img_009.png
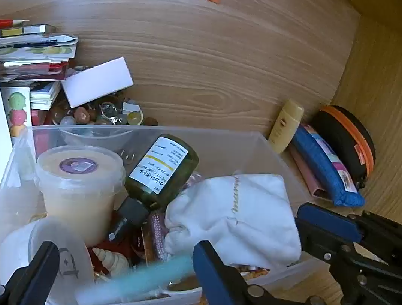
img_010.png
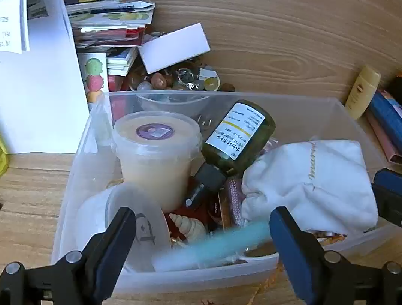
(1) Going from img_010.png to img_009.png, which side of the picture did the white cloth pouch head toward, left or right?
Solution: Left
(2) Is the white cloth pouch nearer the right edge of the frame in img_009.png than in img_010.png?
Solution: No
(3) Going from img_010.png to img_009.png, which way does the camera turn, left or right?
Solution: Right
